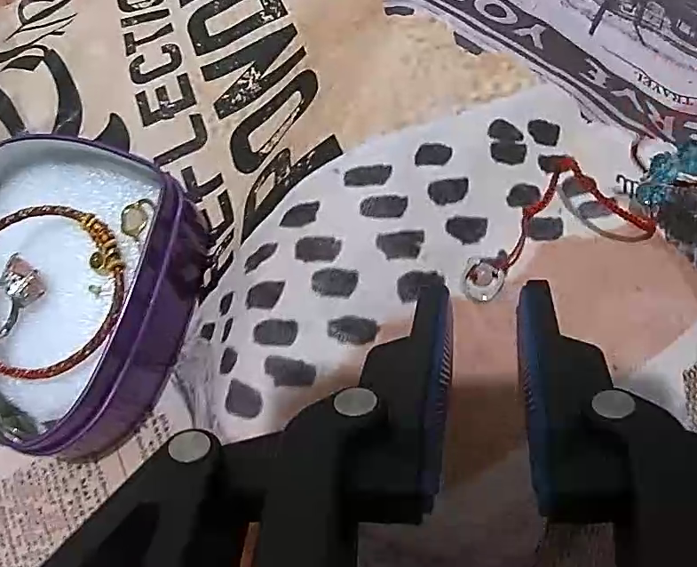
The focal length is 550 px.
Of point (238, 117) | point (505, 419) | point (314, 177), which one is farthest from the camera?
point (238, 117)

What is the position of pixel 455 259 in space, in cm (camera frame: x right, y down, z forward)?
(2.6, -0.6, 13.1)

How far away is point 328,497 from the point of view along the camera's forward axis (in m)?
0.072

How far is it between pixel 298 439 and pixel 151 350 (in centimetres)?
9.1

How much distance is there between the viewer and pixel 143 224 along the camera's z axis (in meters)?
0.156

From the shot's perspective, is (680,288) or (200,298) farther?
(200,298)

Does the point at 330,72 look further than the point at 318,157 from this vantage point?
Yes

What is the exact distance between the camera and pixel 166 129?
0.194m

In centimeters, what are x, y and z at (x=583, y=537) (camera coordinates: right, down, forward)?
(4.6, 5.8, 10.2)

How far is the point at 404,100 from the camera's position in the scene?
0.144 m

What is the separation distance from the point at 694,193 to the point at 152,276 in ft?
0.515

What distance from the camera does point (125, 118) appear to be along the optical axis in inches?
7.67

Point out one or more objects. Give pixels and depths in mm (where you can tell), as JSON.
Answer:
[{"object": "red cord bracelet", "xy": [610, 204]}, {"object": "purple heart-shaped tin", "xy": [168, 266], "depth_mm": 154}, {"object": "bed", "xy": [399, 52], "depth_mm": 150}]

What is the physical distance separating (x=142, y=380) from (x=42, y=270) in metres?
0.048

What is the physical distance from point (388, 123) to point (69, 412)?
120 millimetres

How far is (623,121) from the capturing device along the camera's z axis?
0.487ft

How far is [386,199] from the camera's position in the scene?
0.134 metres

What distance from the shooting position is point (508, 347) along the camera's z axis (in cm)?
12.2
